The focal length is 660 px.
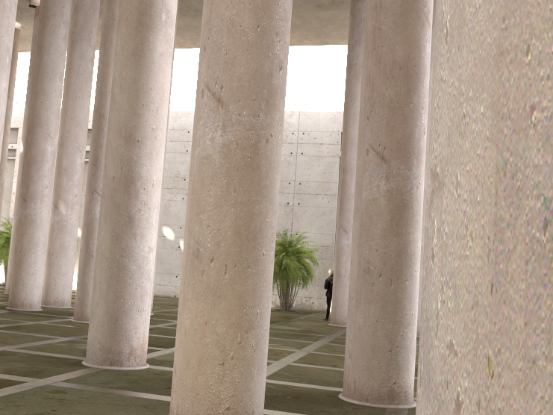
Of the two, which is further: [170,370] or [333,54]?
[333,54]

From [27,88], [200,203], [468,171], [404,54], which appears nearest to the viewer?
[468,171]

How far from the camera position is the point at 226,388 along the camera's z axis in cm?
526

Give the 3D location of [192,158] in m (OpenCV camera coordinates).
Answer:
(-0.72, -0.42, 5.66)

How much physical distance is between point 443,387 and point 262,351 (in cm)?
436

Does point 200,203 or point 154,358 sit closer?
point 200,203

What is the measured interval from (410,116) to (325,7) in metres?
16.1

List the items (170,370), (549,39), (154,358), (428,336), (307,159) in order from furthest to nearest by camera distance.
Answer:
(307,159), (154,358), (170,370), (428,336), (549,39)

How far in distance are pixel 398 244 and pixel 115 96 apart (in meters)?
4.22

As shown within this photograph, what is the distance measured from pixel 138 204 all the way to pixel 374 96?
330 cm

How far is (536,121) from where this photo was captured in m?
1.12

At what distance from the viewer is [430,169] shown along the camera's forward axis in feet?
4.60

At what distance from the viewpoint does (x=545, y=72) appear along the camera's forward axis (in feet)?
3.68

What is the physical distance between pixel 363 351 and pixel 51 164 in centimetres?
1182

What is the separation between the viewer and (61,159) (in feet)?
60.1

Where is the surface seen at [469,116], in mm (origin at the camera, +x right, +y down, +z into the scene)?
(356, -167, 1243)

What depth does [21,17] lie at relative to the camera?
25.2m

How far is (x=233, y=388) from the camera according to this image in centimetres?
528

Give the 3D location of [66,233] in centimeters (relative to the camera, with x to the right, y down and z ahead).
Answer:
(-583, 74, 1813)

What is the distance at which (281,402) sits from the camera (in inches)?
278

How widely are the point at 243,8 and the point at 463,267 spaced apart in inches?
187

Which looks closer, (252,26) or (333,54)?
(252,26)

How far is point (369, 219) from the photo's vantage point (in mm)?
7611
